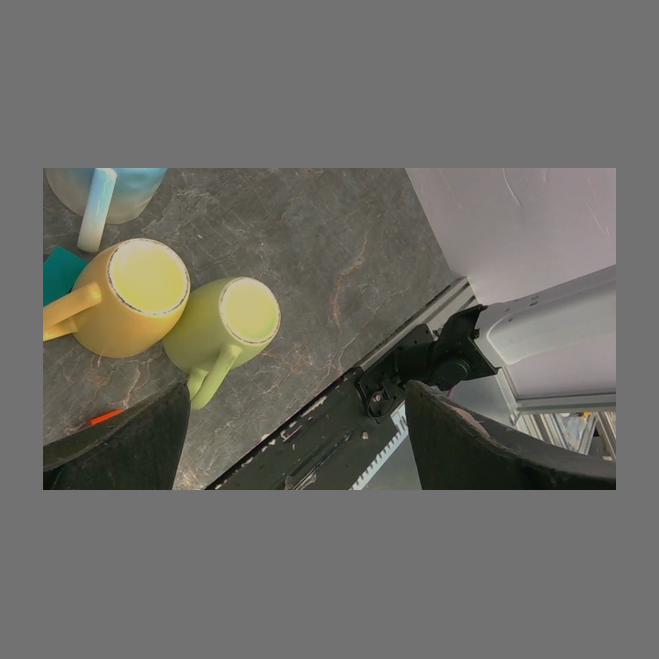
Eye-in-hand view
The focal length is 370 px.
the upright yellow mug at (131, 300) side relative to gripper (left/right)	left
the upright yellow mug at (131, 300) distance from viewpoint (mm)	245
